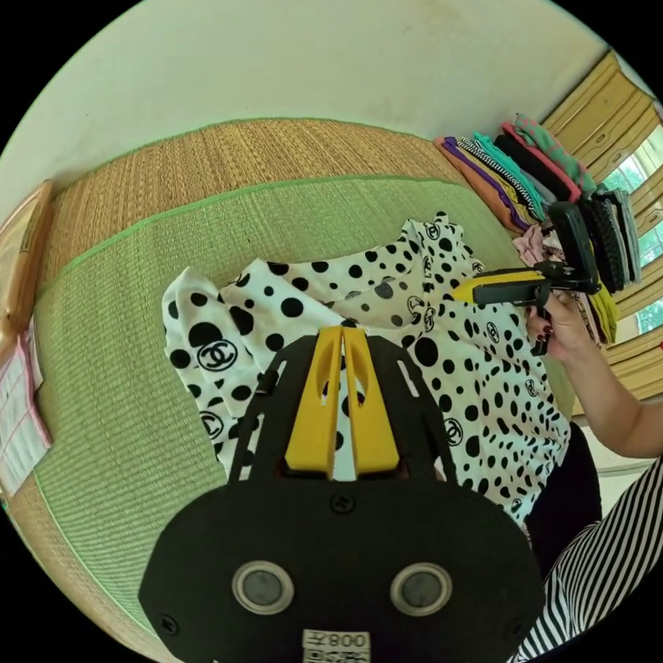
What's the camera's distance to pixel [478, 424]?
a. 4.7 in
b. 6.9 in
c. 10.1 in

c.

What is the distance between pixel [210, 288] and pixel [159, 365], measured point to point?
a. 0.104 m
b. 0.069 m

a.

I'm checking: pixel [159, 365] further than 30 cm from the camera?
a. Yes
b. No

b.

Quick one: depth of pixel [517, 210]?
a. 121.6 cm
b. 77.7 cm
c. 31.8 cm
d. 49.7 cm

d.

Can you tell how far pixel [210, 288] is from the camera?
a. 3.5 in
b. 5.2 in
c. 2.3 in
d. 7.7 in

d.

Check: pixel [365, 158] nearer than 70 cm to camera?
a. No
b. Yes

b.

